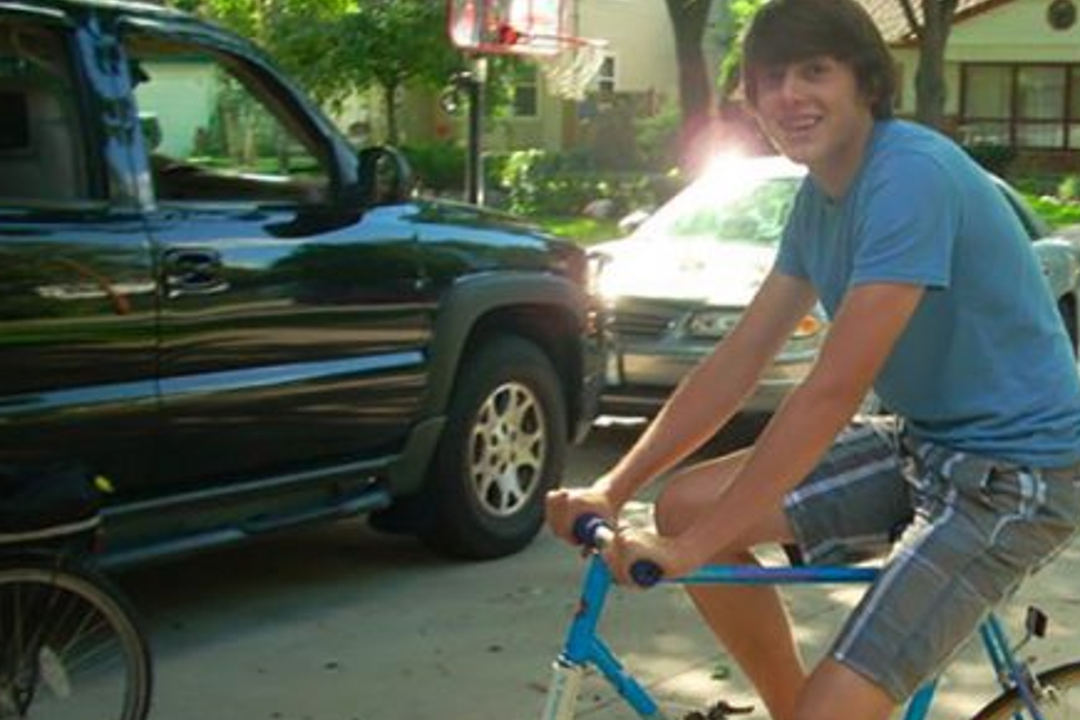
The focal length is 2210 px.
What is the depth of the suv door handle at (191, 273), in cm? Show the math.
Edges: (160, 282), (231, 282)
Real span ≈ 21.8 cm
Span in the image = 231 - 160 = 71 px
Depth = focal length · real span / span in the image = 2210 · 21.8 / 71 = 678.6 cm
